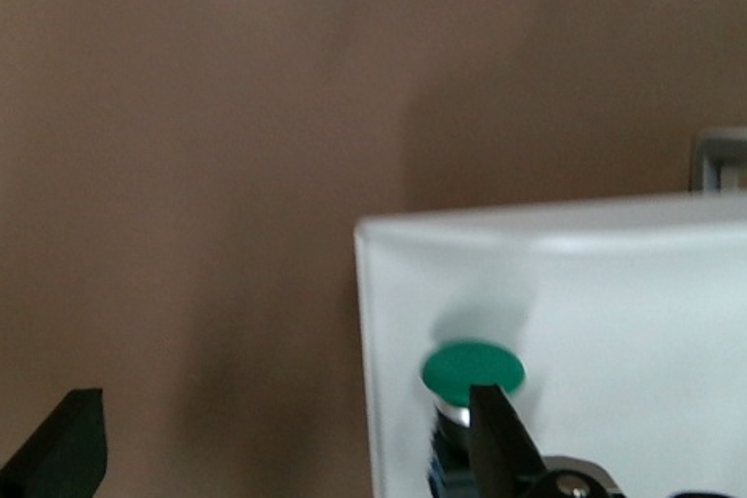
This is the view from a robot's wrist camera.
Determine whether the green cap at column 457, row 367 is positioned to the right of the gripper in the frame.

Yes.

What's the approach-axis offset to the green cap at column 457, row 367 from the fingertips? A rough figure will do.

Roughly 5 centimeters.

